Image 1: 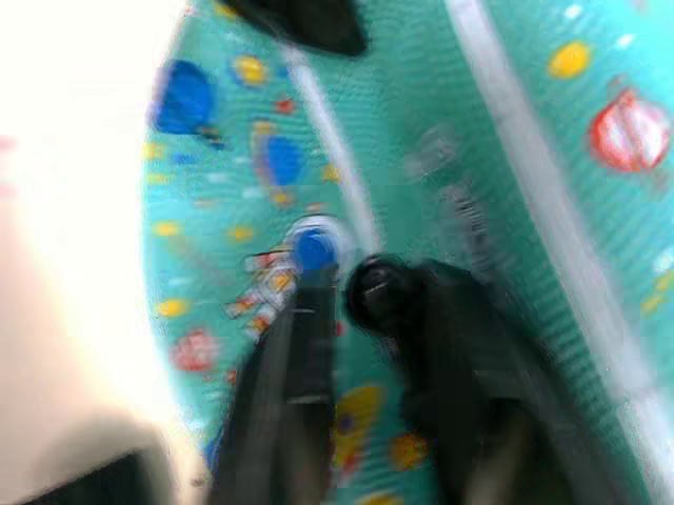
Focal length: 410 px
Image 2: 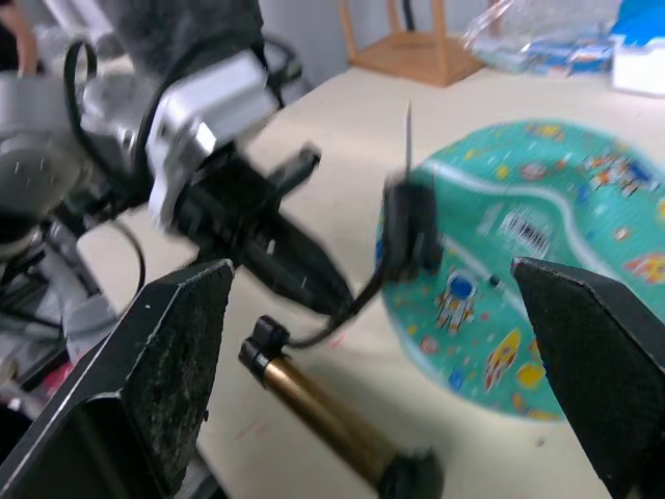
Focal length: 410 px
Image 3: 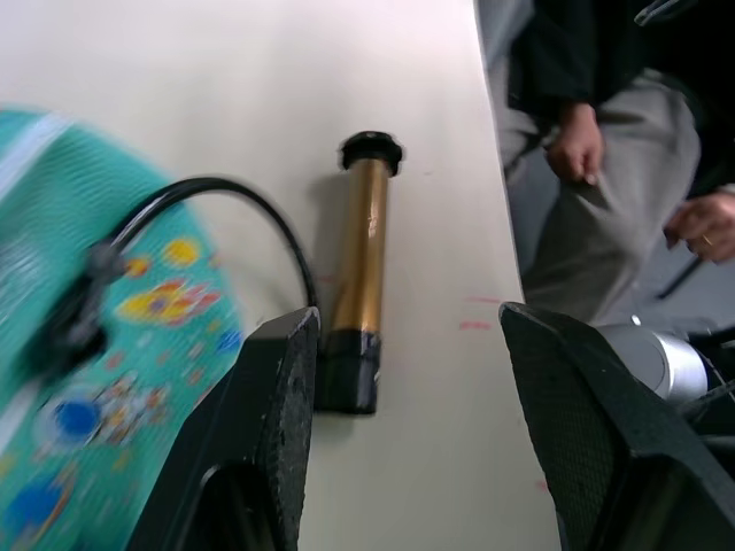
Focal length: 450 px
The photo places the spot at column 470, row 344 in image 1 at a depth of 69 mm.
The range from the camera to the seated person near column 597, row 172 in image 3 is 738 mm.
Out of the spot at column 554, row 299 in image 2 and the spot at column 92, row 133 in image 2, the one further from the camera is the spot at column 92, row 133 in image 2.
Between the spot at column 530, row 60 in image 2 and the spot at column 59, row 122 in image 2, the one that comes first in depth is the spot at column 59, row 122 in image 2.
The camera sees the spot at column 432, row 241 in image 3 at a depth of 304 mm.
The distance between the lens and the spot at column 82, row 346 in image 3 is 133 mm.
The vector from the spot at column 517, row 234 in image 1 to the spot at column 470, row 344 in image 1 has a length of 24 mm.
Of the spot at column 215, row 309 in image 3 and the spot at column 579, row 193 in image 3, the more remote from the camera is the spot at column 579, row 193 in image 3.
